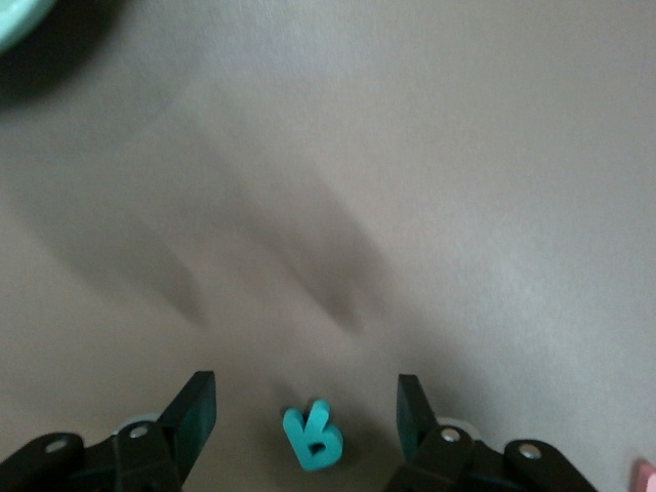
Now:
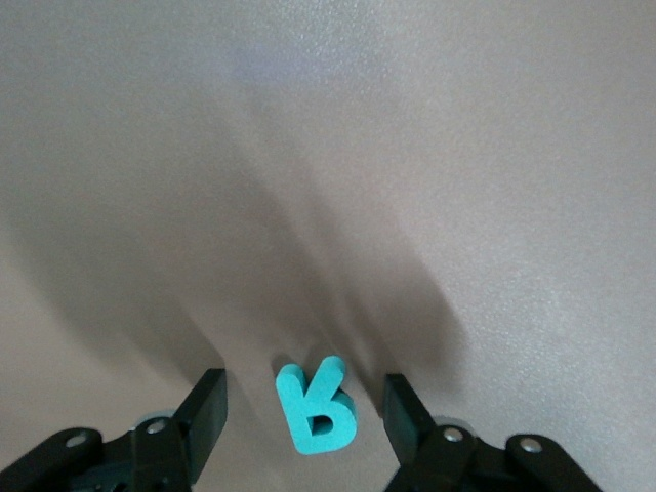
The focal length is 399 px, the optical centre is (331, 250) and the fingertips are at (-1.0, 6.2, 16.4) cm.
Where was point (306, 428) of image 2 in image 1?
[307, 452]
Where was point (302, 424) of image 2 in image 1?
[304, 450]
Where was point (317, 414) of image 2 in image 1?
[314, 442]
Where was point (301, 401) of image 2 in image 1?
[302, 435]
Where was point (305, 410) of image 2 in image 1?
[305, 440]
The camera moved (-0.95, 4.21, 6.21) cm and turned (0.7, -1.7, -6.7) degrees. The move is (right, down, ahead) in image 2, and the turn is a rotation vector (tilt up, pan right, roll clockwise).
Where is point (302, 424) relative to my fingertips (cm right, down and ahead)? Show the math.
Same point in image 1: (304, 450)
Lens distortion: small
Corrected for the turn = (304, 450) rotated by (-0.7, 1.7, 6.7) degrees = (292, 452)
Shift in y = 452 - 424 = 28 px
Pixels from centre = 452 - 250 = 202 px
Depth = (focal length * move down - pixels from centre * move ahead) / shift = (399 * 4.21 - 202 * 6.21) / 28 = (1679.79 - 1254.42) / 28 = 425.37 / 28 = 15.2 cm
Right of the camera = (x - centre x) * depth / focal length = (302 - 331) * 15.2 / 399 = -1.1 cm
Down from the camera = (y - centre y) * depth / focal length = (424 - 250) * 15.2 / 399 = 6.6 cm
From the fingertips = (right, down, depth) - fingertips = (-1.1, 6.6, 15.2) - (-1.0, 6.2, 16.4) = (-0.1, 0.4, -1.2) cm
Between the fingers? yes
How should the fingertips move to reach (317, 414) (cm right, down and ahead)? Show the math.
Same point in image 1: (314, 442)
Lens distortion: small
Corrected for the turn = (314, 442) rotated by (-0.7, 1.7, 6.7) degrees = (303, 445)
Shift in y = 445 - 414 = 31 px
Pixels from centre = 445 - 250 = 195 px
Depth = (focal length * move down - pixels from centre * move ahead) / shift = (399 * 4.21 - 195 * 6.21) / 31 = (1679.79 - 1210.95) / 31 = 468.84 / 31 = 15.1 cm
Right of the camera = (x - centre x) * depth / focal length = (317 - 331) * 15.1 / 399 = -0.5 cm
Down from the camera = (y - centre y) * depth / focal length = (414 - 250) * 15.1 / 399 = 6.2 cm
From the fingertips = (right, down, depth) - fingertips = (-0.5, 6.2, 15.1) - (-1.0, 6.2, 16.4) = (0.5, 0.0, -1.3) cm
Between the fingers? yes
